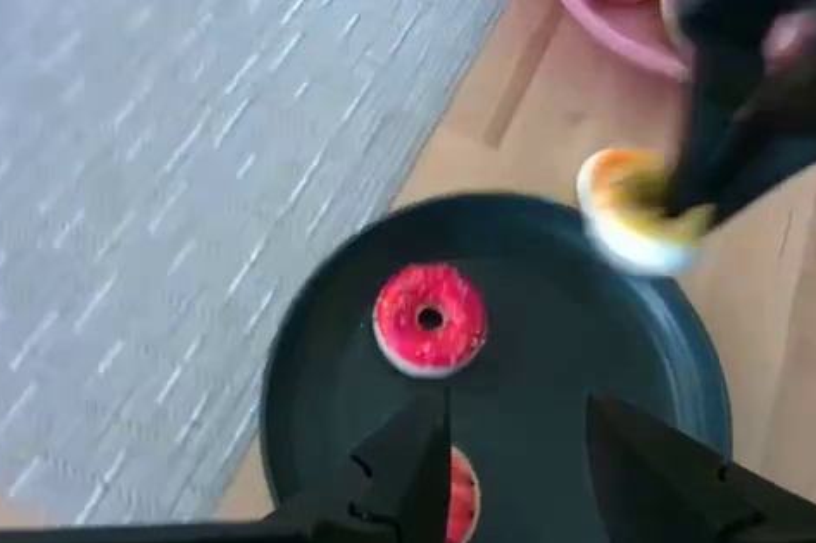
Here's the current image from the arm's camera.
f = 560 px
Q1. Does the red donut at (430, 309) surpass 80mm in width? Answer in JSON.
A1. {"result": false}

Q2. Distance between the paler small donut at (464, 502) and the red donut at (430, 309) please
Report lengths in millimetres. Roughly is fine. Answer in JSON.
A2. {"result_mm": 90}

